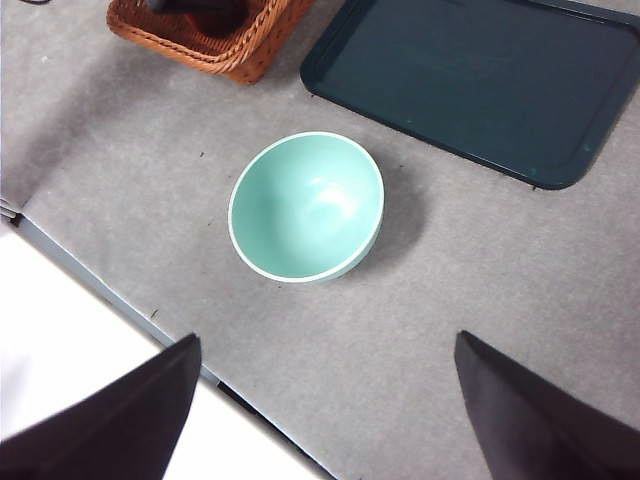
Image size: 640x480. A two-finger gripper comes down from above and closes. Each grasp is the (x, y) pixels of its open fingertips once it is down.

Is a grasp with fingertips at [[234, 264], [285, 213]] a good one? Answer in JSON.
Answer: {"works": true}

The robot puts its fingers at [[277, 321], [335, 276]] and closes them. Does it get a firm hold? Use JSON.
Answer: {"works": false, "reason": "finger_hits_object"}

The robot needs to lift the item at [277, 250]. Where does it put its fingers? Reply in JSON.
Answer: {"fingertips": [[243, 272], [297, 228]]}

